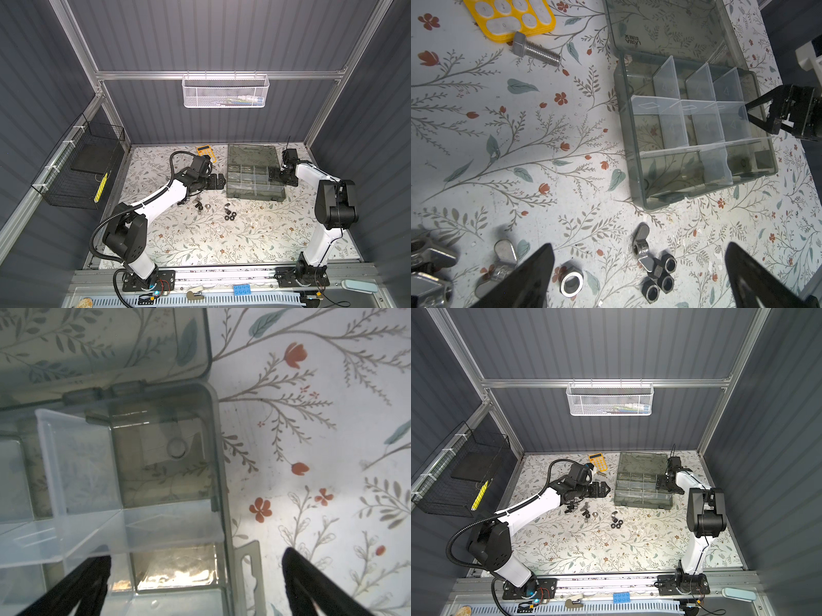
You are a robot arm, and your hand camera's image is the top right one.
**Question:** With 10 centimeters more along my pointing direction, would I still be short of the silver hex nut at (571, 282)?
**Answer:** nope

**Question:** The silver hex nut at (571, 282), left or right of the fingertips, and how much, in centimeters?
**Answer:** Estimate: 7.5 centimeters left.

